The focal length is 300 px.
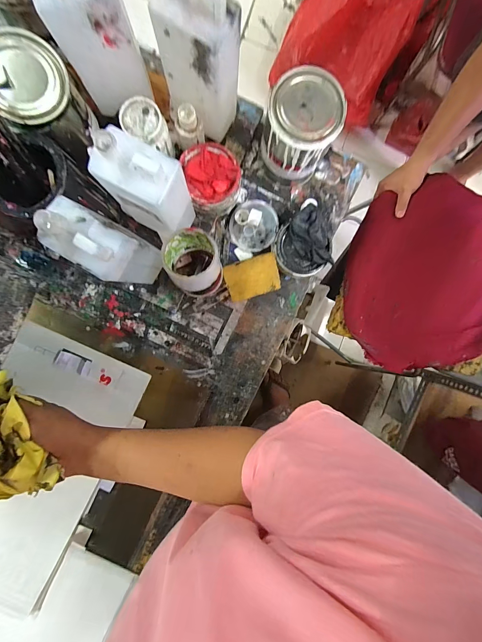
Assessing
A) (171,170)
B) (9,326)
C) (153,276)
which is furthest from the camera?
(153,276)

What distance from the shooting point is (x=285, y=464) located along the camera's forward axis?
277 mm

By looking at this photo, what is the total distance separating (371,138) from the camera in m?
1.395

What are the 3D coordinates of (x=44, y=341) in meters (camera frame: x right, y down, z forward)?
(-0.362, 0.038, 0.545)

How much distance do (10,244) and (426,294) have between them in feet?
2.811

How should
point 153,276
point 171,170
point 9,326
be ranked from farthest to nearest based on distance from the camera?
point 153,276 → point 171,170 → point 9,326

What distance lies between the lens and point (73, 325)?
545 millimetres

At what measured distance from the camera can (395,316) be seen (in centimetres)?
68.2

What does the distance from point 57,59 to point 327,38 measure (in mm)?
1288

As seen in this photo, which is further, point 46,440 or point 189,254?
point 189,254

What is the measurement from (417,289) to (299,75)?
0.498m

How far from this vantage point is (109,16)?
36.4 centimetres

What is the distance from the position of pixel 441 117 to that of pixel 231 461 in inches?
30.48

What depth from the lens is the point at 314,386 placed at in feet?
4.521

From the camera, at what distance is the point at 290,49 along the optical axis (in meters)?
1.232

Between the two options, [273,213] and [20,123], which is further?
[273,213]

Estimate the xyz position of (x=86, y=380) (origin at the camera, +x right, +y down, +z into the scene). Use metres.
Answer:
(-0.287, 0.110, 0.549)

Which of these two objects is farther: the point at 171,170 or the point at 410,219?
the point at 410,219

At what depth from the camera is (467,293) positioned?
0.691 meters

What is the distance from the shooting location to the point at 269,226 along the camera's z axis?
1.810 feet

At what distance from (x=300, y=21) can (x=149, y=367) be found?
1508 mm

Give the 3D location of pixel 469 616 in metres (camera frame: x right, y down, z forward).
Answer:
(0.086, 0.112, 0.111)

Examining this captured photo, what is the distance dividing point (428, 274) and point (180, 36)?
0.643 metres
